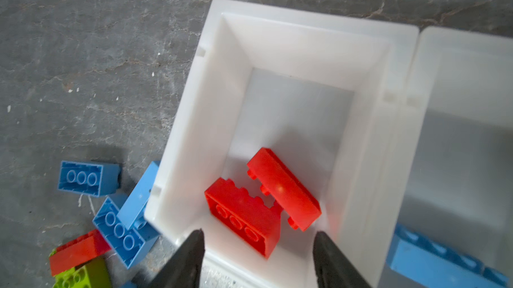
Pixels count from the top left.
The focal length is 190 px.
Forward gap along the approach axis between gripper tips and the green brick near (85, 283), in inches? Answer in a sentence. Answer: In the pointing direction, the distance still to close between the jaws and the green brick near (85, 283) is 2.0 in.
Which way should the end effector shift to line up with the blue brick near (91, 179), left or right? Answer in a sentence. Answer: To grasp the blue brick near (91, 179), the jaws have to slide left.
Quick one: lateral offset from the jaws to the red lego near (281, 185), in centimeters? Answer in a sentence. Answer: Compared with the fingertips, the red lego near (281, 185) sits off to the side by 1.7 cm right.
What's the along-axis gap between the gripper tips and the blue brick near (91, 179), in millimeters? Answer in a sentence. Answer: The gripper's remaining advance to be level with the blue brick near (91, 179) is 107 mm.
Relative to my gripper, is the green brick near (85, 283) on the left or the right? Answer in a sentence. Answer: To reach the green brick near (85, 283), the hand has to go left.
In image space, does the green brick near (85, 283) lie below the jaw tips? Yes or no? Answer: Yes.
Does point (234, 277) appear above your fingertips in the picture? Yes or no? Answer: No.
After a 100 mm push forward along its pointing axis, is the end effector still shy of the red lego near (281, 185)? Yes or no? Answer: no
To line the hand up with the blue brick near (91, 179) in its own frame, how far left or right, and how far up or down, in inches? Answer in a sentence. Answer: The alignment correction needed for the blue brick near (91, 179) in the gripper's frame is 7.3 in left and 2.0 in down.
